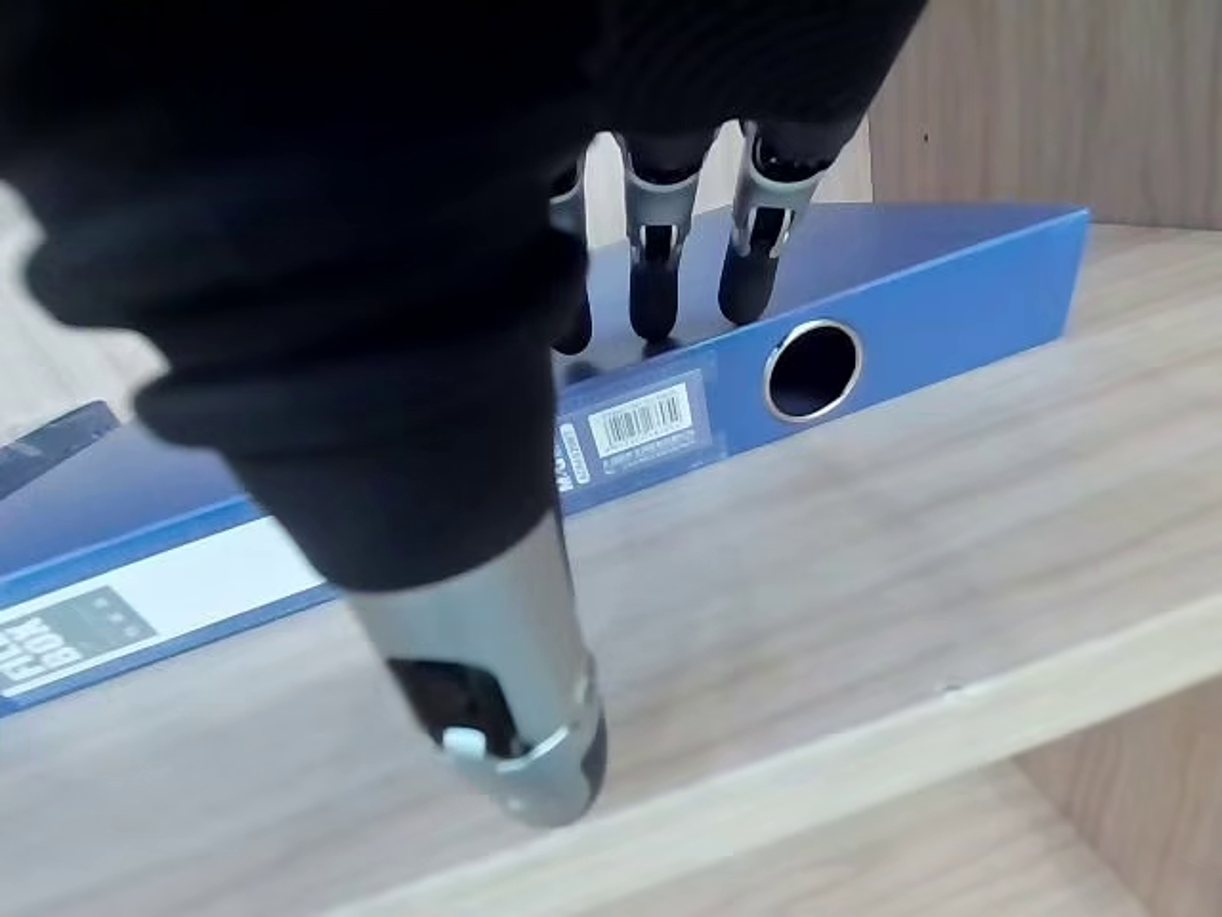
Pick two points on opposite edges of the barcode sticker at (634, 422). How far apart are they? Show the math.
True size ~ 2.6 cm
Edge pixels: (594, 437), (688, 404)
Size in pixels = sqrt((688 - 594)**2 + (437 - 404)**2) = 100 px
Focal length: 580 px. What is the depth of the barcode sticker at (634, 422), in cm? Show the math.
Distance from the camera = focal length * true size / size in pixels = 580 * 2.6 / 100 = 15.1 cm
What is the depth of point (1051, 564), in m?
0.090
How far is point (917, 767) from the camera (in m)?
0.080
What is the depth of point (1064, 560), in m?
0.090
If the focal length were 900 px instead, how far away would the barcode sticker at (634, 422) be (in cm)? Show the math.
Distance from the camera = focal length * true size / size in pixels = 900 * 2.6 / 100 = 23.4 cm
